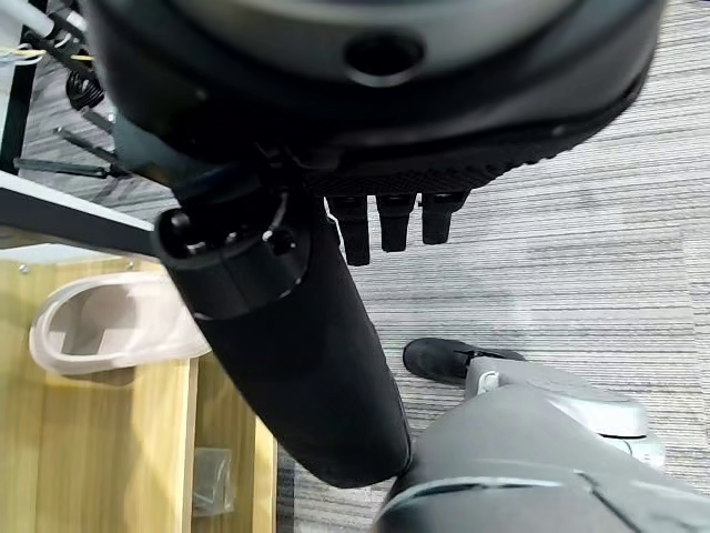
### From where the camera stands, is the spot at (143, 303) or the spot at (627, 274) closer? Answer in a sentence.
Of the spot at (143, 303) and the spot at (627, 274), nearest the camera position is the spot at (143, 303).

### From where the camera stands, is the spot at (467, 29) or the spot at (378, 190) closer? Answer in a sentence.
Of the spot at (467, 29) and the spot at (378, 190), nearest the camera position is the spot at (467, 29).

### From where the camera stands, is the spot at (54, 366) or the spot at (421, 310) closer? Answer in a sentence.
Of the spot at (54, 366) and the spot at (421, 310), nearest the camera position is the spot at (54, 366).

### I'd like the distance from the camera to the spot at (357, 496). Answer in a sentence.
The spot at (357, 496) lies at roughly 56 centimetres from the camera.

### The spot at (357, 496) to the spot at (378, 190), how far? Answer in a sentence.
Between the spot at (357, 496) and the spot at (378, 190), the distance is 62 centimetres.

